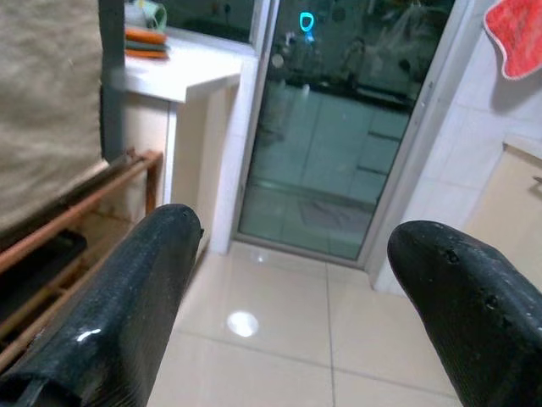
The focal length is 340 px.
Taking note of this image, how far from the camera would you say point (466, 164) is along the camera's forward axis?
3.529ft

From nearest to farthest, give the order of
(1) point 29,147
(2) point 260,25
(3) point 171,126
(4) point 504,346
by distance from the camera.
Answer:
1. (4) point 504,346
2. (1) point 29,147
3. (3) point 171,126
4. (2) point 260,25

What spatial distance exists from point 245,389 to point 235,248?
1.985 ft

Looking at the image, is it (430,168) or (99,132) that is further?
(430,168)

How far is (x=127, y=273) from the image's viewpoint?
64mm

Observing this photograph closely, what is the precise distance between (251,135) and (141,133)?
556 millimetres

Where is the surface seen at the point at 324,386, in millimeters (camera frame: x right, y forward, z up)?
(160, 933, -508)

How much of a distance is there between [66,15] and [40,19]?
0.042 meters

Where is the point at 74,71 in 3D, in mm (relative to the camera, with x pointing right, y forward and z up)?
(-245, 445, 163)

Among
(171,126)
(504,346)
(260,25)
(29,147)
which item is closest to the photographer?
(504,346)

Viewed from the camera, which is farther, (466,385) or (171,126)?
(171,126)

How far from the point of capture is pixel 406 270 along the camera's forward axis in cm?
9.3

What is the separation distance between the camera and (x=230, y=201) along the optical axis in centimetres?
126.1

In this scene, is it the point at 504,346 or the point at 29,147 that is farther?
the point at 29,147

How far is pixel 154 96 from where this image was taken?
2.382ft

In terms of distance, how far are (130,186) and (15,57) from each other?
0.338m

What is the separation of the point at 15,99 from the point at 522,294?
17.92 inches

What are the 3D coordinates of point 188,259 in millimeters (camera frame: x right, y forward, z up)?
(-21, 94, -17)

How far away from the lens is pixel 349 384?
94.4cm

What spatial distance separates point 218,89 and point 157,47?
7.69 inches

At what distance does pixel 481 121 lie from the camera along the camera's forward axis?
1024 mm

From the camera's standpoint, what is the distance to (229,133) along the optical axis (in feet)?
3.795

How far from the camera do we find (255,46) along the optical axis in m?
1.064
